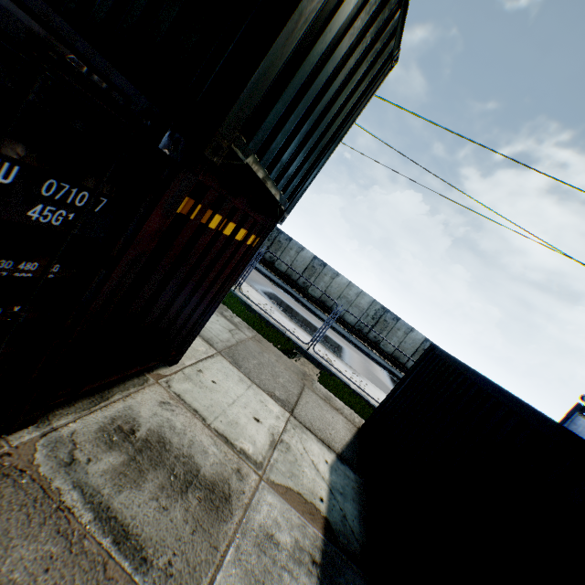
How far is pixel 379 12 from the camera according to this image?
3.14 metres

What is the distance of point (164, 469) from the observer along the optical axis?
3.27 m

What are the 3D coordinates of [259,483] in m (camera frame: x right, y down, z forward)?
(-0.45, 2.60, 3.97)

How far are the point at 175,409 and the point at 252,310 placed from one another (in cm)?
740

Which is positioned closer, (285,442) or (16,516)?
(16,516)

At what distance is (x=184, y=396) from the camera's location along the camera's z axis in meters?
4.52

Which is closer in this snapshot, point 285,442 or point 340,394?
point 285,442

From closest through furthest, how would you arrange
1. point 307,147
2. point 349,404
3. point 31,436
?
point 31,436 < point 307,147 < point 349,404

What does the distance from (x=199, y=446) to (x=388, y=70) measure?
236 inches

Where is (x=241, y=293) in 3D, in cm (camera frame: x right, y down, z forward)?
(-203, 5, 1170)

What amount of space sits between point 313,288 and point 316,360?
13950 mm

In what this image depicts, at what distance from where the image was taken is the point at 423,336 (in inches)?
906

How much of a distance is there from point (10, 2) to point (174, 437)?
3.97 metres

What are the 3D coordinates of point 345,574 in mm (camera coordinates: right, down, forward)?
(648, 3476, 3605)

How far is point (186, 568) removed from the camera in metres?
2.60

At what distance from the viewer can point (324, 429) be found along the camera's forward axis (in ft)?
21.5

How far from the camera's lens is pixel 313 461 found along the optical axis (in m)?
5.25

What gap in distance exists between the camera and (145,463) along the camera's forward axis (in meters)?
3.19

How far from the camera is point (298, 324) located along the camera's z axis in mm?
15352

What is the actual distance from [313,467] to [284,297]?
15.0 meters

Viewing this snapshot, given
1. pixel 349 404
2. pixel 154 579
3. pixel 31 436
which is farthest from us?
pixel 349 404

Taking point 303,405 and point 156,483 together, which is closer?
point 156,483

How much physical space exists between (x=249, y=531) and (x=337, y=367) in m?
8.66
